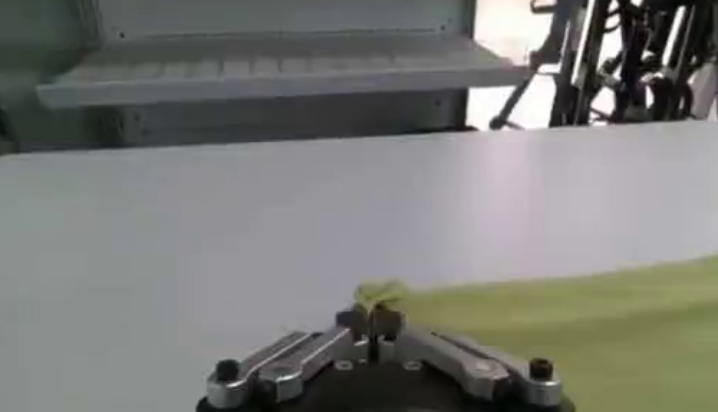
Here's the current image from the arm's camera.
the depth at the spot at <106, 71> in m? 0.896 m.
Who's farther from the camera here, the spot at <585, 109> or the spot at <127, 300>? The spot at <585, 109>.
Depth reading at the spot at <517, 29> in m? 1.347 m.
